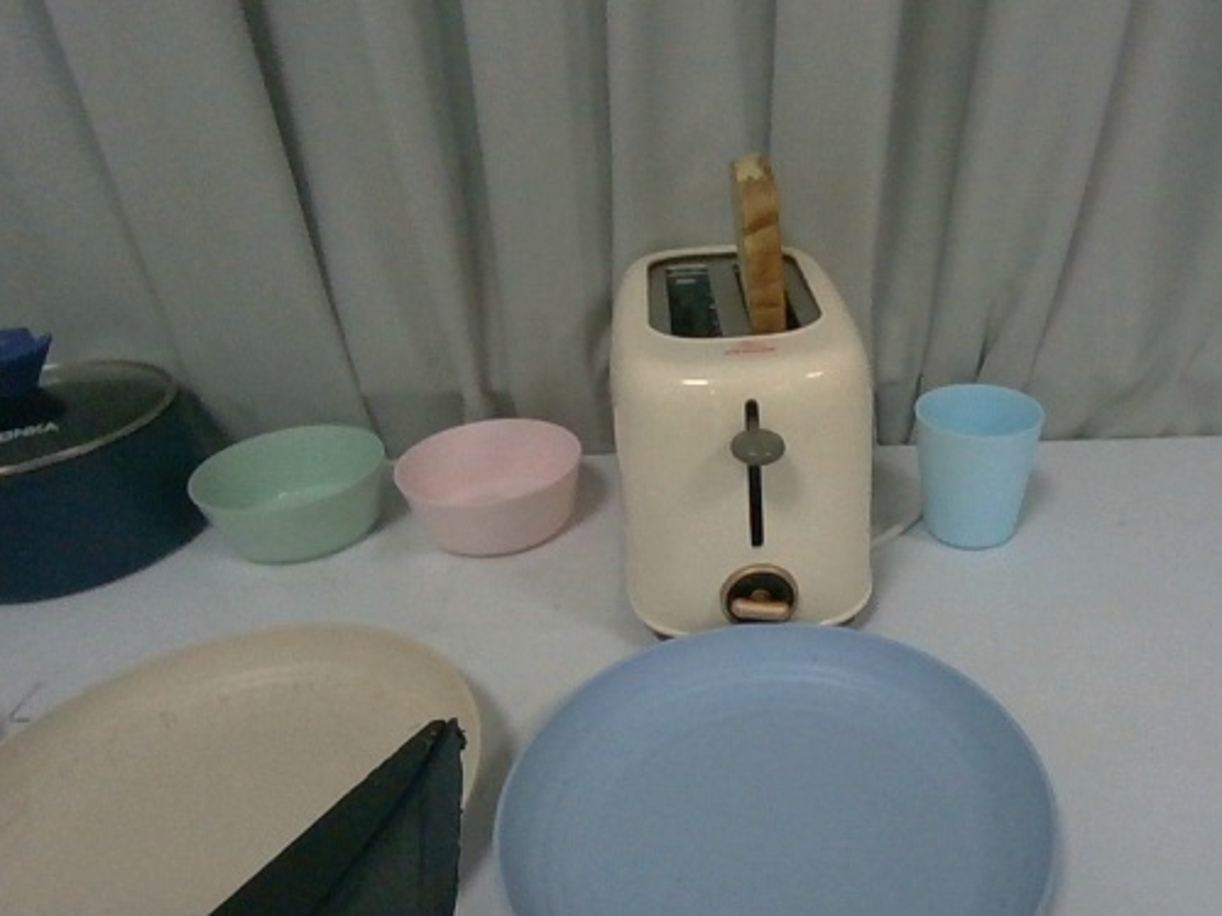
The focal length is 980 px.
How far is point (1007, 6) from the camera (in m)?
0.54
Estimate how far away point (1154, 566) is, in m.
0.58
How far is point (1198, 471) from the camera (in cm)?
68.3
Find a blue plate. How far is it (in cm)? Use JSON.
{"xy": [772, 838], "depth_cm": 40.7}
